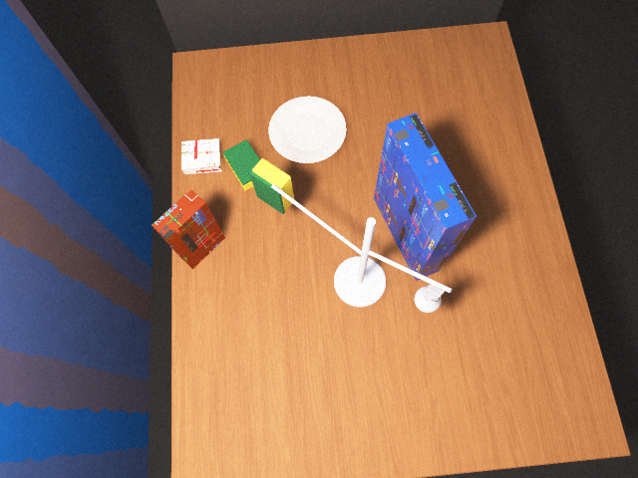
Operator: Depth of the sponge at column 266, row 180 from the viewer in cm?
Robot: 87.3 centimetres
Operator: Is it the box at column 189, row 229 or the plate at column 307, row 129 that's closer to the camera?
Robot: the box
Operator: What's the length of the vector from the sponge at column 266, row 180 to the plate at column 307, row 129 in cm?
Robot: 30.9 centimetres
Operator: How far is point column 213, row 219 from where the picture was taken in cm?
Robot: 96.0 centimetres
